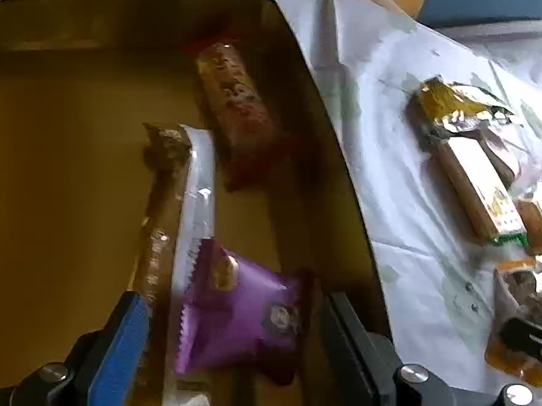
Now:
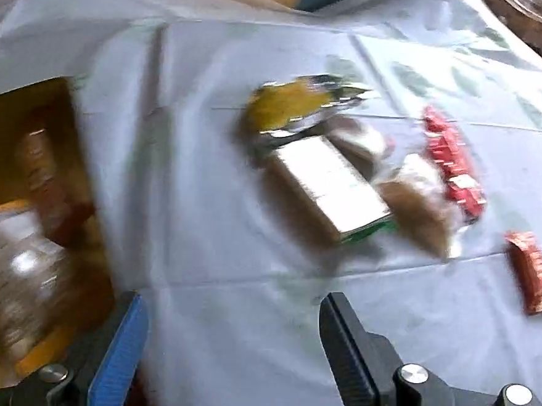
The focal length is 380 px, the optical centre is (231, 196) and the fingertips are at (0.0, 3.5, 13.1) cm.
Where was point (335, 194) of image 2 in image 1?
[489, 196]
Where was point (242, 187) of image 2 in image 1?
[412, 163]
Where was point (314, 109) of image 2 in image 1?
[474, 116]
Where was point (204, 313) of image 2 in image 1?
[383, 273]
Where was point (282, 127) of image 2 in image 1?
[452, 122]
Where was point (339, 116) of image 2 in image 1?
[489, 130]
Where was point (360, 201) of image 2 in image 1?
[506, 209]
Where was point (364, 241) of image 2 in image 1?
[502, 246]
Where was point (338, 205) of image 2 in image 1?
[492, 207]
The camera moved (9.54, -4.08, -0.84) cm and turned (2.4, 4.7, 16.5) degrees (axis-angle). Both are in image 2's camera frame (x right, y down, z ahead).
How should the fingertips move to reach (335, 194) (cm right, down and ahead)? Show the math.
In image 1: (489, 196)
Lens distortion: too large to triangulate
Estimated depth ≈ 26.0 cm
Right of the camera = (x - centre x) × depth / focal length = (335 - 231) × 26.0 / 380 = 7.1 cm
Down from the camera = (y - centre y) × depth / focal length = (194 - 196) × 26.0 / 380 = -0.1 cm
Offset = (right, down, depth) - fingertips = (7.1, -0.1, 26.0) - (0.0, 3.5, 13.1) = (7.1, -3.6, 12.9) cm
Between the fingers? no
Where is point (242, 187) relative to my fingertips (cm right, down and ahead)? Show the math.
In image 1: (412, 163)
Lens distortion: too large to triangulate
Estimated depth ≈ 27.8 cm
Right of the camera = (x - centre x) × depth / focal length = (242 - 231) × 27.8 / 380 = 0.8 cm
Down from the camera = (y - centre y) × depth / focal length = (187 - 196) × 27.8 / 380 = -0.7 cm
Offset = (right, down, depth) - fingertips = (0.8, -0.7, 27.8) - (0.0, 3.5, 13.1) = (0.8, -4.2, 14.7) cm
Between the fingers? no
